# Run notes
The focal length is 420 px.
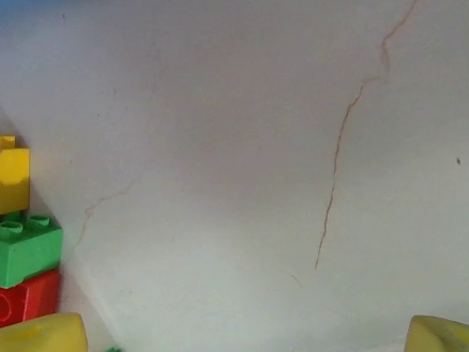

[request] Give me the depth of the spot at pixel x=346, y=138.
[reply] Close to 156 millimetres.
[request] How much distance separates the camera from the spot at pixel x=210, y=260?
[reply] Somewhere near 176 millimetres.
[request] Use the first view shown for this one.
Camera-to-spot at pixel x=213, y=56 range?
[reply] Estimated at 167 millimetres.
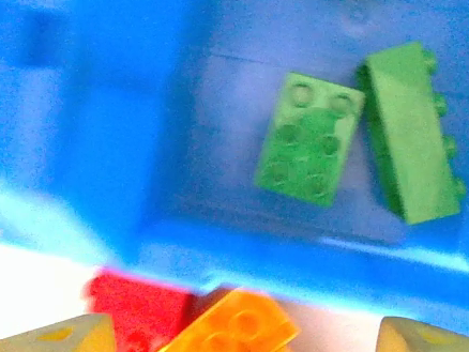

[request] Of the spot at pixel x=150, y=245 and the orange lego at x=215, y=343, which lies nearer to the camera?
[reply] Looks like the spot at pixel x=150, y=245.
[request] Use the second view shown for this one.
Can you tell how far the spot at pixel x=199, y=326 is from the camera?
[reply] Depth: 180 millimetres.
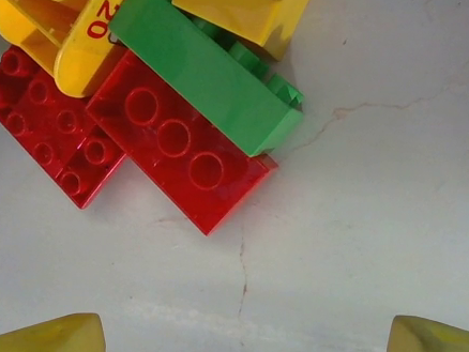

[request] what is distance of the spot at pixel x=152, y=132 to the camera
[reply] I'd say 148 millimetres.
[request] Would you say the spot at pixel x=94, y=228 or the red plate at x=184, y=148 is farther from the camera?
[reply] The spot at pixel x=94, y=228, by depth.
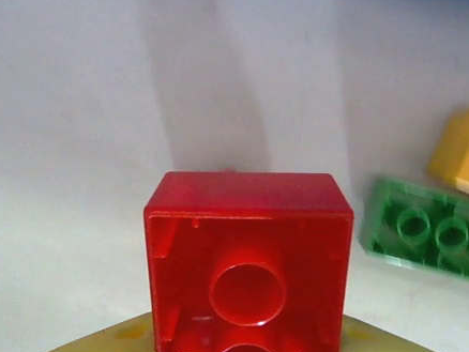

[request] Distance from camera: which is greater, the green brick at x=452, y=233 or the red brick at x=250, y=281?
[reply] The green brick is the more distant one.
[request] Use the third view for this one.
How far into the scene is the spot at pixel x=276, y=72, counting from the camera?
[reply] Close to 153 millimetres.
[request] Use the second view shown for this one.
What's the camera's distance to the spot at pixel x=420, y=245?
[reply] 179 millimetres from the camera.
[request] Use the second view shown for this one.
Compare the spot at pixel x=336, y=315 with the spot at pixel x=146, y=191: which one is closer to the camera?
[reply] the spot at pixel x=146, y=191
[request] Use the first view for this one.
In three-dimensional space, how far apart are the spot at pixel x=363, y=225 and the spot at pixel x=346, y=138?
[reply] 33 millimetres or so.
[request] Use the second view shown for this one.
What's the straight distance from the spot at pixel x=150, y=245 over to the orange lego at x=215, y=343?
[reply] That's roughly 65 millimetres.
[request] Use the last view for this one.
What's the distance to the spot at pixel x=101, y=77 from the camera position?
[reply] It's roughly 194 millimetres from the lens.
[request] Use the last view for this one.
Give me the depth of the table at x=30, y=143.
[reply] Approximately 200 millimetres.
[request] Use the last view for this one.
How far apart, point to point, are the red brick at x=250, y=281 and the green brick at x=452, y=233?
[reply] approx 136 millimetres
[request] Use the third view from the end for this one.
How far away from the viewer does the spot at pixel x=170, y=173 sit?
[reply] Looks like 171 millimetres.
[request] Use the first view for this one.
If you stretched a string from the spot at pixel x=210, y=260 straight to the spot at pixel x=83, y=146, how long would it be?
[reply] Looks like 75 millimetres.
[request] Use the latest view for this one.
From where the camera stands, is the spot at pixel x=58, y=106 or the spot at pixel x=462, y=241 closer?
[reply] The spot at pixel x=462, y=241, by the look of it.
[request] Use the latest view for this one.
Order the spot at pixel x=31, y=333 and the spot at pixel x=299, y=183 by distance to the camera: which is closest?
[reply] The spot at pixel x=299, y=183 is closer to the camera.
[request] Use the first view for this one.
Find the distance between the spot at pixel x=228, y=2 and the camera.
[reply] Roughly 164 millimetres.
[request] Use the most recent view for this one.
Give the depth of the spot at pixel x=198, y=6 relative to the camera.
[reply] Roughly 186 millimetres.
